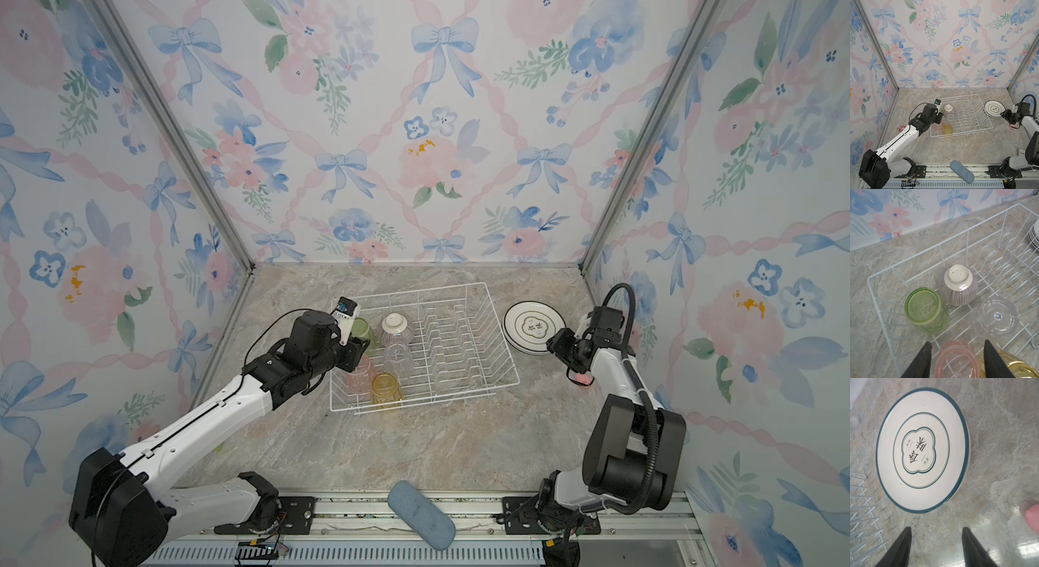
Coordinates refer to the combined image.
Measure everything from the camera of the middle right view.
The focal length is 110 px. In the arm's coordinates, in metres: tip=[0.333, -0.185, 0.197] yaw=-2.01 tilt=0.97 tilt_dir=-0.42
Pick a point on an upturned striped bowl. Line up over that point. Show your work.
Upturned striped bowl: at (958, 285)
Going straight down, the gripper lands at: (956, 348)
Offset right in the picture ≈ 0.006 m
Offset up in the picture ≈ 0.118 m
Picture right, in the arm's axes = (cos(yaw), sin(yaw)) = (cos(-2.01), sin(-2.01)) = (-0.425, -0.905)
Picture up, in the arm's axes = (-sin(yaw), cos(yaw)) = (0.905, -0.425)
Move = offset right × picture right + offset up × picture up = 0.006 × (-0.425, -0.905) + 0.118 × (0.905, -0.425) = (0.104, -0.056) m
Goal = tip + move = (0.333, -0.185) + (0.104, -0.056) = (0.437, -0.241) m
Length of the move = √(0.104² + (-0.056)²) = 0.118 m
Lined up to begin with (within 0.02 m)? 0.118 ≥ 0.02, so no
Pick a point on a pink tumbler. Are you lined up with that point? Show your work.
Pink tumbler: at (956, 359)
Going straight down, the gripper lands at: (956, 348)
Offset right in the picture ≈ 0.001 m
Offset up in the picture ≈ -0.013 m
Picture right, in the arm's axes = (cos(yaw), sin(yaw)) = (cos(-2.01), sin(-2.01)) = (-0.425, -0.905)
Picture up, in the arm's axes = (-sin(yaw), cos(yaw)) = (0.905, -0.425)
Move = offset right × picture right + offset up × picture up = 0.001 × (-0.425, -0.905) + (-0.013) × (0.905, -0.425) = (-0.012, 0.005) m
Goal = tip + move = (0.333, -0.185) + (-0.012, 0.005) = (0.321, -0.180) m
Length of the move = √((-0.012)² + 0.005²) = 0.013 m
Lined up (within 0.02 m)? 0.013 < 0.02, so yes
